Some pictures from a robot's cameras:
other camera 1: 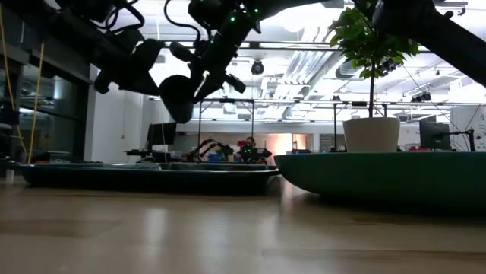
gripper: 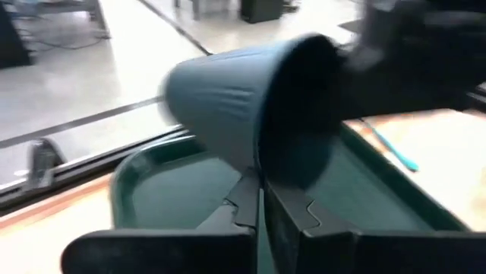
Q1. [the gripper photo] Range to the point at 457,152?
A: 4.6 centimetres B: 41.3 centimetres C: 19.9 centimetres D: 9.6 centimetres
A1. B

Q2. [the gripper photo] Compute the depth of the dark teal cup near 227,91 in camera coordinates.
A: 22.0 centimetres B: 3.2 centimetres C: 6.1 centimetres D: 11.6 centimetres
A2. D

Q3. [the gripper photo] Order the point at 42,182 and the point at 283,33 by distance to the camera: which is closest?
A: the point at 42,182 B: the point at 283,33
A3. A

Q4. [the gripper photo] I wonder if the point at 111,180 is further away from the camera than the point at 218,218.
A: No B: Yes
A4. B

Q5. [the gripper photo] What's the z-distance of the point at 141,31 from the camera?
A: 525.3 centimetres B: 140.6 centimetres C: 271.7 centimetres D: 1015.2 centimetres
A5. C

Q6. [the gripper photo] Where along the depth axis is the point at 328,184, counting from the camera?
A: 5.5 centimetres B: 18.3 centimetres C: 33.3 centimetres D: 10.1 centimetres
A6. C

